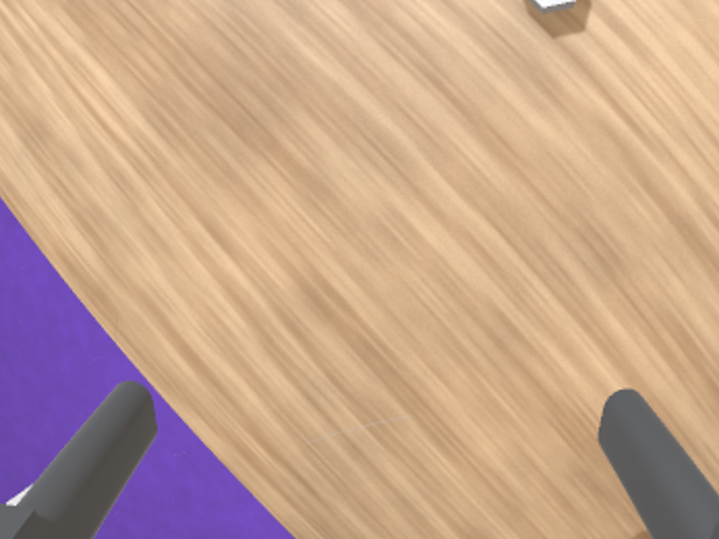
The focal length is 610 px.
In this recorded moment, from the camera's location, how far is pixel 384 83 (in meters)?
0.209

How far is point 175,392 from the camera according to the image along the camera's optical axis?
0.845 feet

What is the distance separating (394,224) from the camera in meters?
0.218

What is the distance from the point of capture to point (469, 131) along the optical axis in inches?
8.06

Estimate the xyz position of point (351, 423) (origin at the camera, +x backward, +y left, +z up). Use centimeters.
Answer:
(-23.7, 0.3, -6.1)

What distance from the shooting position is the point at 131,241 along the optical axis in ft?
0.818

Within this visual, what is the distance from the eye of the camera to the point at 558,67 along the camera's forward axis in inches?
7.58

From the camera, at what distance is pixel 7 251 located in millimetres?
1476

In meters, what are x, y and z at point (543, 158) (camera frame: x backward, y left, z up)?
(-0.200, -0.063, 0.038)

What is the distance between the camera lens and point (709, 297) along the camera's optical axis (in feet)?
0.627

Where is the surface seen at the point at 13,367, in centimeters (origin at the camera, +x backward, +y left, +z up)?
(-155.0, 100.1, -26.5)

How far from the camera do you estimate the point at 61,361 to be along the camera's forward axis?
4.883ft
